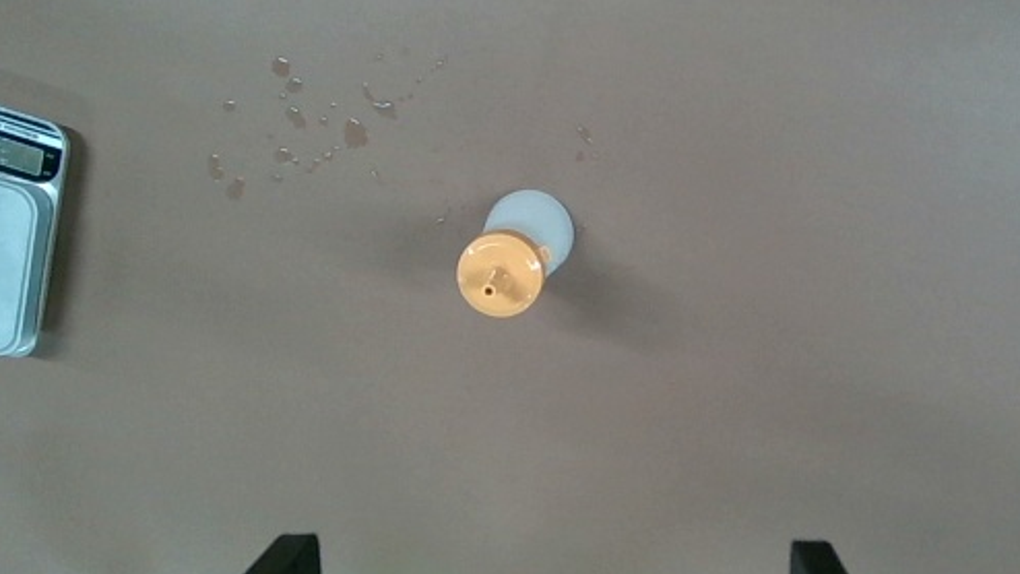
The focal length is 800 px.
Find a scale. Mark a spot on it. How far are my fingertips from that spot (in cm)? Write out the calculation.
Where the fingertips would meet: pixel (561, 556), depth ≈ 16.4 cm
Scale: pixel (5, 153), depth ≈ 63.3 cm
Ahead = object depth - fingertip depth = 63.3 - 16.4 = 46.9 cm
Right of the fingertips ≈ -47.6 cm
Down from the fingertips ≈ -14.9 cm
Total distance = √(ahead² + right² + down²) = √(46.9² + (-47.6)² + (-14.9)²) = 68.5 cm
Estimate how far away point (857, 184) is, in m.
0.630
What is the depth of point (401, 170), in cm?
64.4
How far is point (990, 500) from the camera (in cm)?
67.8
